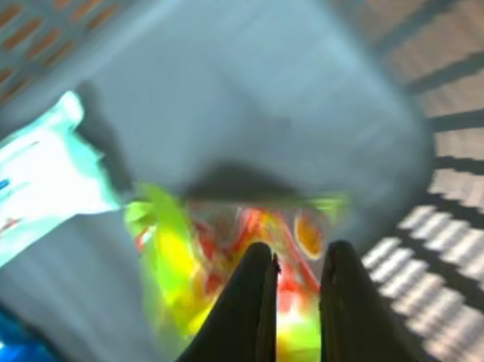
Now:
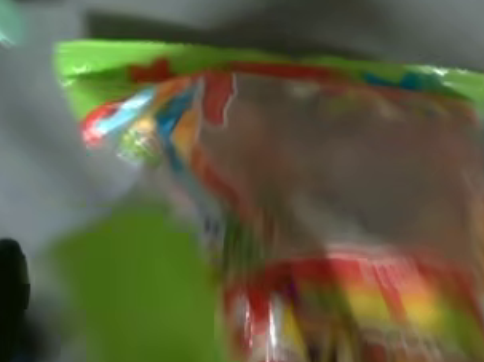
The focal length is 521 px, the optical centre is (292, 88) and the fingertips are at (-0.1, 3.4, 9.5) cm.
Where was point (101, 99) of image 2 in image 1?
[143, 228]
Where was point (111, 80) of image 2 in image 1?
[146, 220]
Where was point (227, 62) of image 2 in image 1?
[209, 200]
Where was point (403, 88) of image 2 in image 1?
[298, 204]
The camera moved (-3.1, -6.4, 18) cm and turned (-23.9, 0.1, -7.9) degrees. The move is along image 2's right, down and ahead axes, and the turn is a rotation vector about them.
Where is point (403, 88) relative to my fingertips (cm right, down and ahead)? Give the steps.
Same point in image 1: (298, 204)
Lens distortion: small
With the camera's turn undone = (298, 204) rotated by (23.9, -0.1, 7.9) degrees = (296, -16)
Disparity in x = 296 − 403 = -107 px
Pixels from centre = 296 − 292 = 4 px
Depth = (focal length × move right − pixels from centre × move ahead) / disparity = (521 × (-3.1) − 4 × 18) / (-107) = (-1615.1 − 72) / (-107) = -1687.1 / (-107) = 15.8 cm
Right of the camera = (x − centre x) × depth / focal length = (403 − 292) × 15.8 / 521 = 3.4 cm
Down from the camera = (y − centre y) × depth / focal length = (88 − 88) × 15.8 / 521 = 0.0 cm
Offset = (right, down, depth) − fingertips = (3.4, 0.0, 15.8) − (-0.1, 3.4, 9.5) = (3.5, -3.4, 6.3) cm
If I closed now, would that point be between the fingertips? no
